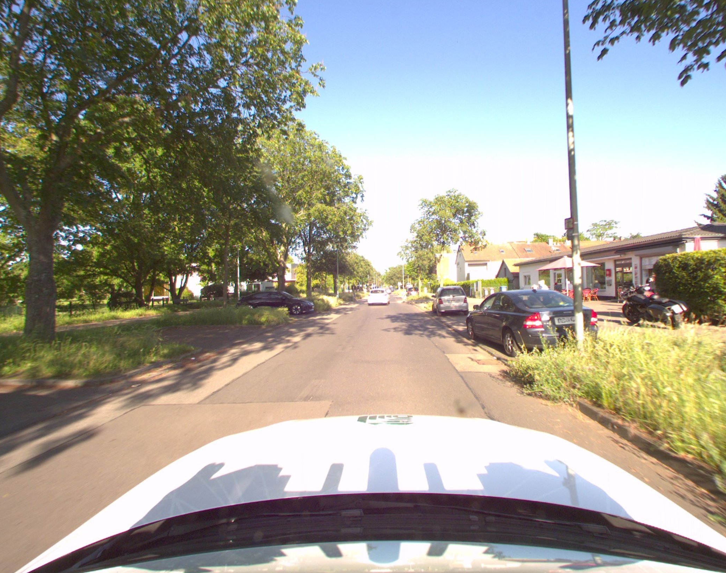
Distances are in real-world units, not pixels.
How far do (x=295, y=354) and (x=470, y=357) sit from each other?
4.14 m

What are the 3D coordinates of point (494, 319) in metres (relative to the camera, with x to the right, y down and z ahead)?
(3.17, 0.79, 7.98)

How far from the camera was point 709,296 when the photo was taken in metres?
9.15

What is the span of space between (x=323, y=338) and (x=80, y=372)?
5.90 metres

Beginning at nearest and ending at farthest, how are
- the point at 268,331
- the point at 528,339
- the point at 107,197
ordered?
the point at 528,339
the point at 107,197
the point at 268,331

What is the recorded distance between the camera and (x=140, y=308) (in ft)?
69.1

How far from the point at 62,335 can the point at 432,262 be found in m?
36.7

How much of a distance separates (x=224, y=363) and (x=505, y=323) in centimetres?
633

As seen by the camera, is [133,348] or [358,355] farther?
[133,348]

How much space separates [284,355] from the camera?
8319 mm

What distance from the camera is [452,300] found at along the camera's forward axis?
1759cm

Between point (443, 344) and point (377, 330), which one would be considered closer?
point (443, 344)

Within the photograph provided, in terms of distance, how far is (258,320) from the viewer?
15023 mm

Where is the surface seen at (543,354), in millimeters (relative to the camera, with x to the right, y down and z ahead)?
(2679, 993, 4898)

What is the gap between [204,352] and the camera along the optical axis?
361 inches

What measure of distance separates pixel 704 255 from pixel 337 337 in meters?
11.0

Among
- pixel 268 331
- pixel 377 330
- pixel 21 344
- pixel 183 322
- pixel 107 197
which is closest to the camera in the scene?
pixel 21 344

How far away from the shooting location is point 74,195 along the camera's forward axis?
7.66 metres

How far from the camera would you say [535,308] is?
685 cm

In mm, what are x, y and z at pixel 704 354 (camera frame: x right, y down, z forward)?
(3959, 773, 3736)

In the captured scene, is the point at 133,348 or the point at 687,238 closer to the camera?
the point at 133,348

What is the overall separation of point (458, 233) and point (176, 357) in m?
18.5

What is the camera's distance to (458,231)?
22.3 meters
